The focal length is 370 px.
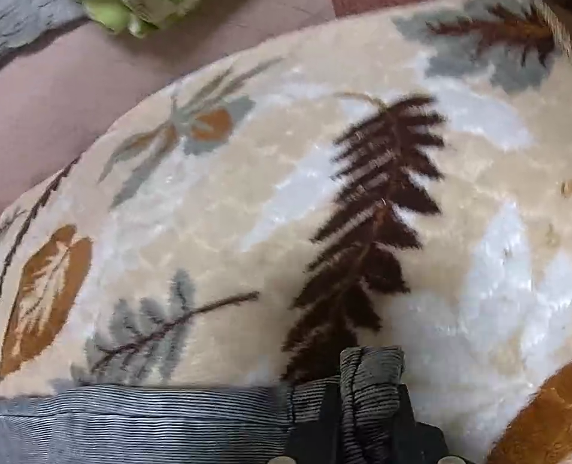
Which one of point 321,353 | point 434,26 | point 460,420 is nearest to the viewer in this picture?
point 460,420

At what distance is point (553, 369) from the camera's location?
0.326 feet

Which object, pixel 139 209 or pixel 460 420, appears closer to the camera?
pixel 460 420

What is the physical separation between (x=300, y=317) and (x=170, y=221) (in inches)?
4.35

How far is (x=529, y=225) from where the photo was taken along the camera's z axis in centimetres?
13.2

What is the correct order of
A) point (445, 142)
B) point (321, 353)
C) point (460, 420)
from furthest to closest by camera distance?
point (445, 142), point (321, 353), point (460, 420)

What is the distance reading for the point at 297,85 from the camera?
0.24 metres

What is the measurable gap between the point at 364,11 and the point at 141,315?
296mm

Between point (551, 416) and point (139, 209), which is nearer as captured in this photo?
point (551, 416)

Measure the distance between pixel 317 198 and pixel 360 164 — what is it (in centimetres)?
2.8

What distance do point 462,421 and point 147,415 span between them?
0.13 metres

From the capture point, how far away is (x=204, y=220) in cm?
20.7

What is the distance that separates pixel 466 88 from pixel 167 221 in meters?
0.20

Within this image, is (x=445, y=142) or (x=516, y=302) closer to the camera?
(x=516, y=302)

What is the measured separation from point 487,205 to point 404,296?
0.06 meters

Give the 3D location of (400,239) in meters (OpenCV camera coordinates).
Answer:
(0.049, 0.003, 0.153)

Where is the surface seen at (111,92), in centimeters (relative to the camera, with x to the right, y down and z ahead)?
(-19.2, -15.5, 34.5)

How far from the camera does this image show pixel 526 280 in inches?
4.77

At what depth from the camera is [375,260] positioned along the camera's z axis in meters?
0.15

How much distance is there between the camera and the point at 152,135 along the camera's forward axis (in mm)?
293

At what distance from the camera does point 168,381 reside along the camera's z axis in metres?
0.16

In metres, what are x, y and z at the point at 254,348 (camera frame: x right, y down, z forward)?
(-0.015, 0.050, 0.154)

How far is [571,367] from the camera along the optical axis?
96 millimetres
